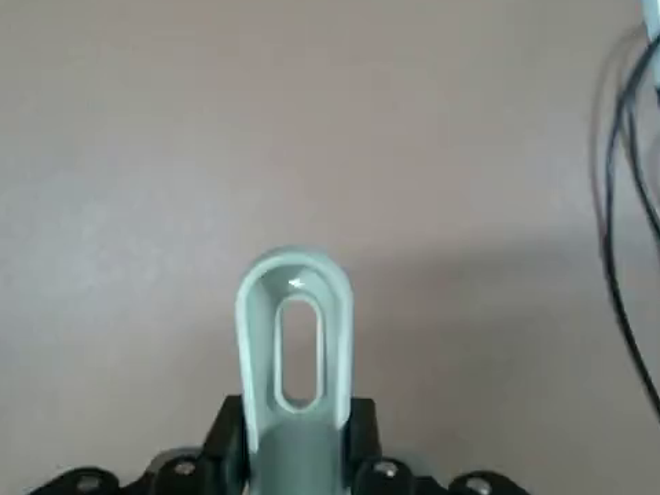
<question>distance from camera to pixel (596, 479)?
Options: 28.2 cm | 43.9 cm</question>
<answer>43.9 cm</answer>
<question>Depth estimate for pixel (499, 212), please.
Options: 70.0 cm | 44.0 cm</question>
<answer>44.0 cm</answer>
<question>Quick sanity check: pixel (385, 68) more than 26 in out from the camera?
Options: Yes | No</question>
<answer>No</answer>
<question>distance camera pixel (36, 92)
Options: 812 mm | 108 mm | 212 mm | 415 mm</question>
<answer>415 mm</answer>
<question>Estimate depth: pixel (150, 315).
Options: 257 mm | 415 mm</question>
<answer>415 mm</answer>
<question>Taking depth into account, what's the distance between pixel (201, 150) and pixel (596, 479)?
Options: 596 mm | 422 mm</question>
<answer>422 mm</answer>
